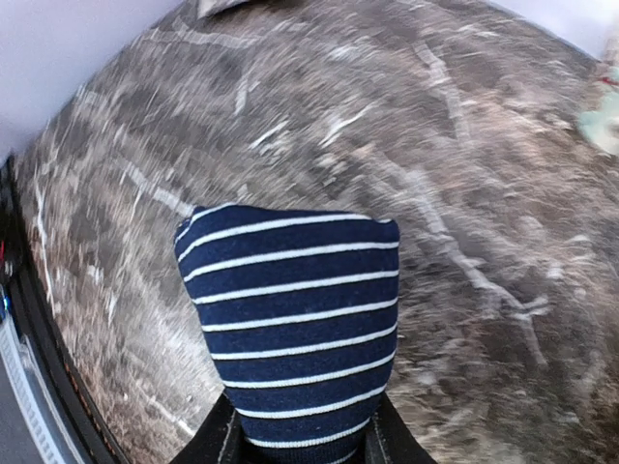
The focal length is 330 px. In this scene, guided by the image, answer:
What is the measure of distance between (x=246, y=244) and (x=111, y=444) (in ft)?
1.017

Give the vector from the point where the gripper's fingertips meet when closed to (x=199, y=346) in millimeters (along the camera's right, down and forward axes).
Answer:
(-84, 43, 162)

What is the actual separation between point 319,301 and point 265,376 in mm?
19

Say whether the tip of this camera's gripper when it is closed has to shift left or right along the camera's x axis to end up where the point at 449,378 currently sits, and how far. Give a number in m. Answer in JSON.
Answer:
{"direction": "right", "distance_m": 0.107}

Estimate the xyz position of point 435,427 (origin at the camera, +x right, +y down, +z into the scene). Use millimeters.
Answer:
(97, 140, 196)

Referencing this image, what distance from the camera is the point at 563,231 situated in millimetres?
224

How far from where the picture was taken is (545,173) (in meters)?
0.246

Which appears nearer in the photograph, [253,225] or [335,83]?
[253,225]

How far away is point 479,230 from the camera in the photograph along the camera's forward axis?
24.3cm

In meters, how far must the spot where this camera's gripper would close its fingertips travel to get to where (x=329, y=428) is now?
0.031

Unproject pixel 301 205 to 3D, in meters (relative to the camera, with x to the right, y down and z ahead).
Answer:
(0.001, -0.023, 0.285)

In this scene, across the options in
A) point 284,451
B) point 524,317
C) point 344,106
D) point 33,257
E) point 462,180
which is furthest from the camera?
point 33,257

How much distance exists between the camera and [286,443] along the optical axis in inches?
2.48

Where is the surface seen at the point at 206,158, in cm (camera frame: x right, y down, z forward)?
(-9.8, -7.7, 33.0)

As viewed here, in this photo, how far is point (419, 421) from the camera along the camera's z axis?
0.657ft

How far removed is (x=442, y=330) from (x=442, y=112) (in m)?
0.205

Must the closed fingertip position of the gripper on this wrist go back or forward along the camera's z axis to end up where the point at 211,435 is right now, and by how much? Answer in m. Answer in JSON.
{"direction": "back", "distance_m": 0.028}

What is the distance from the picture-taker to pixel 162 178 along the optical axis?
333 millimetres

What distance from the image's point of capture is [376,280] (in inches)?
2.77

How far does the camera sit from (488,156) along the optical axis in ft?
0.868

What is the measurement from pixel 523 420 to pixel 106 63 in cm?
75.7

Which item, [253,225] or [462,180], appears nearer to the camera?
[253,225]

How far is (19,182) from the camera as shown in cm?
42.1

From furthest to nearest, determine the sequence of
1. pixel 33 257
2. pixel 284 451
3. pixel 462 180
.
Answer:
pixel 33 257 → pixel 462 180 → pixel 284 451

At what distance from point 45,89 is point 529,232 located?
0.758 metres

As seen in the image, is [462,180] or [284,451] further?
[462,180]

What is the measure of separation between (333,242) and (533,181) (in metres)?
0.274
